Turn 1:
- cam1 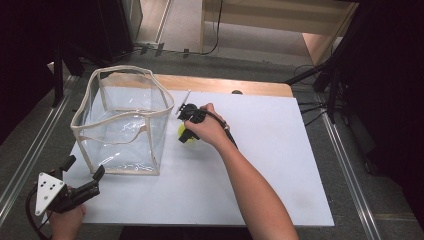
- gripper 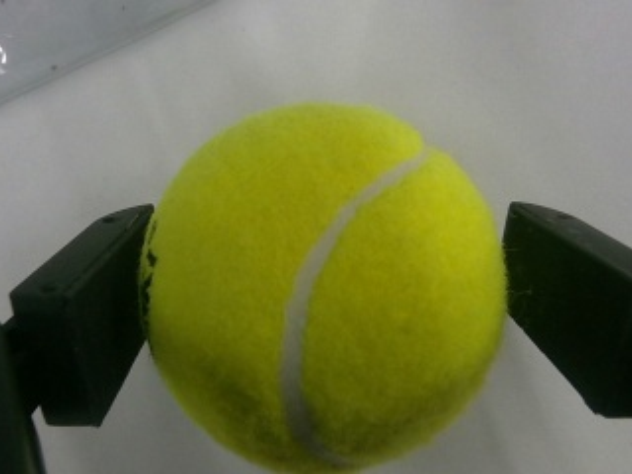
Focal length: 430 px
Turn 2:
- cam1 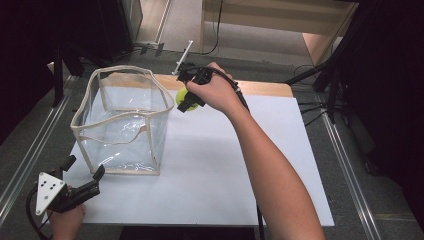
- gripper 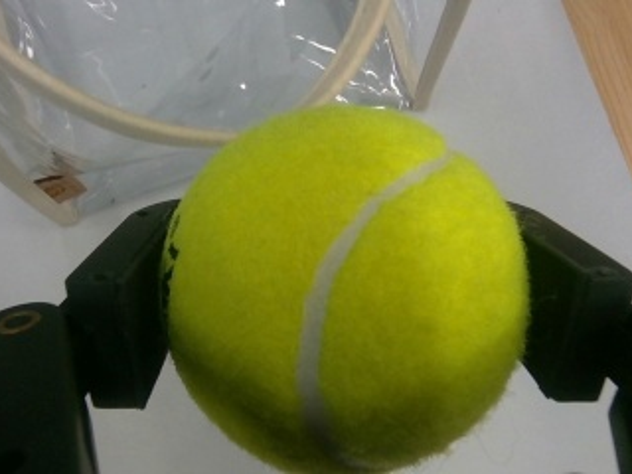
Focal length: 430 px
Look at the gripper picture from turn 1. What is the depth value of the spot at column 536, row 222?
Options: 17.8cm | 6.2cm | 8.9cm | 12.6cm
8.9cm
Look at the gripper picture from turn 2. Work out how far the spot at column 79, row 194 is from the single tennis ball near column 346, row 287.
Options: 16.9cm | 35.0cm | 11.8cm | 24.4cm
24.4cm
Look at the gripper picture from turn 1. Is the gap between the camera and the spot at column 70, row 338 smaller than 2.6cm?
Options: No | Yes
No
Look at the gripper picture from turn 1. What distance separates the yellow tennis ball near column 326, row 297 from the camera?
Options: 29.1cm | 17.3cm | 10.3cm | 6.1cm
6.1cm
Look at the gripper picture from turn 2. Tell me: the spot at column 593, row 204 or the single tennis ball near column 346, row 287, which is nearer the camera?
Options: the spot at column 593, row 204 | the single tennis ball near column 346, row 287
the single tennis ball near column 346, row 287
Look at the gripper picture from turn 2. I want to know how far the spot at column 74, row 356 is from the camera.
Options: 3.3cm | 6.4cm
6.4cm
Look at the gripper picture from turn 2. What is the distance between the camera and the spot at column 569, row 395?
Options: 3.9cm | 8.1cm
8.1cm
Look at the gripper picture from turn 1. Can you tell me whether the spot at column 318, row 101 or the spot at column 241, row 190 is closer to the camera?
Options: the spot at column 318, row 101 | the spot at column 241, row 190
the spot at column 241, row 190
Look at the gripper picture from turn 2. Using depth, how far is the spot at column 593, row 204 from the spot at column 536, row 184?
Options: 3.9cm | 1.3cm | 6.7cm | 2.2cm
3.9cm
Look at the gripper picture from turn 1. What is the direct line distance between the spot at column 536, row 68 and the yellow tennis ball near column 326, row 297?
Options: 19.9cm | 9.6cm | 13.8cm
9.6cm
